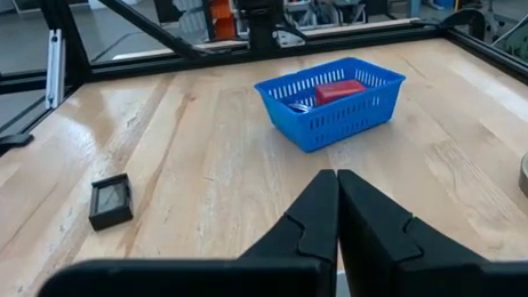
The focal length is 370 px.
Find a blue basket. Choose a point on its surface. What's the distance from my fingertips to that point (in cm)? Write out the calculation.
Where the fingertips would meet: pixel (335, 184), depth ≈ 10.9 cm
Blue basket: pixel (338, 119), depth ≈ 41.0 cm
Ahead = object depth - fingertip depth = 41.0 - 10.9 = 30.1 cm
Right of the fingertips ≈ 3.3 cm
Down from the fingertips ≈ -2.0 cm
Straight-line distance = sqrt(ahead^2 + right^2 + down^2) = sqrt(30.1^2 + 3.3^2 + (-2.0)^2) = 30.3 cm
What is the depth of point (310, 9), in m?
2.168
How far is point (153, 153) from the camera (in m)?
0.448
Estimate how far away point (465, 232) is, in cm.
29.1
